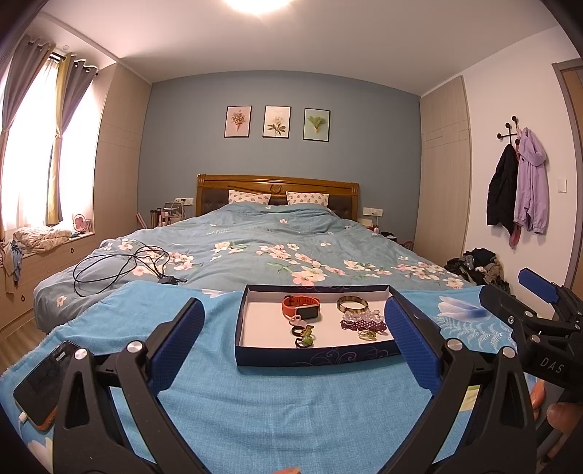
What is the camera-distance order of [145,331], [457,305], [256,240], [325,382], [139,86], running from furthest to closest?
[139,86]
[256,240]
[457,305]
[145,331]
[325,382]

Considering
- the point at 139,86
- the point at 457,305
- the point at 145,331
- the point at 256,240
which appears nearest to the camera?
the point at 145,331

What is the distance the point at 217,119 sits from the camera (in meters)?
2.276

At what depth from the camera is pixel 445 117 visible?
1842 millimetres

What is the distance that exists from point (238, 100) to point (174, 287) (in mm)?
2516

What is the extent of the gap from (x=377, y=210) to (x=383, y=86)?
1646 mm

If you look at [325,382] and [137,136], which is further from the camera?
[137,136]

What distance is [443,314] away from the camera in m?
0.365

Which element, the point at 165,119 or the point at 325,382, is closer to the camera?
the point at 325,382

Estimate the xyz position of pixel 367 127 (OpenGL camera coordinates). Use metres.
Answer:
(0.870, 1.283, -2.356)

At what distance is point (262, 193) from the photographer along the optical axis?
2345mm

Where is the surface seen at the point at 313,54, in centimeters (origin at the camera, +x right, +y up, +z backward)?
(20.6, 190.0, -179.6)

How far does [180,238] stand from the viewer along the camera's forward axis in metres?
1.133

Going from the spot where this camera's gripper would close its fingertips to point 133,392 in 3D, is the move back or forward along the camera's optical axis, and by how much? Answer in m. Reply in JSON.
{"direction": "back", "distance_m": 0.093}

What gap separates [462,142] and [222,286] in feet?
7.923

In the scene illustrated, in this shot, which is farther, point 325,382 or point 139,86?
point 139,86

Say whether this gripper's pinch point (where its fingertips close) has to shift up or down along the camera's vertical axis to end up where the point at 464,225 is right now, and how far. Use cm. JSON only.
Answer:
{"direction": "up", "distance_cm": 12.2}

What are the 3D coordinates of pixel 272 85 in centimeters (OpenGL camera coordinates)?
(-26.0, 175.9, -222.5)

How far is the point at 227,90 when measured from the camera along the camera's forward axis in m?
2.209

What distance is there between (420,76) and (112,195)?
3740mm

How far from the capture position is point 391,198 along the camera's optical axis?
8.291 ft

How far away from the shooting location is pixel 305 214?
206.7cm

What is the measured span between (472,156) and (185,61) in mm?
3188

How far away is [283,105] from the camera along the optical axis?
228.1 cm

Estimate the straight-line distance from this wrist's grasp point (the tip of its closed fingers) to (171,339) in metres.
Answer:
0.077

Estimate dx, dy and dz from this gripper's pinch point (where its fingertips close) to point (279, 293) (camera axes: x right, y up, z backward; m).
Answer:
(-0.028, -0.076, -0.288)

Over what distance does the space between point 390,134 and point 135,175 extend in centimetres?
324.9
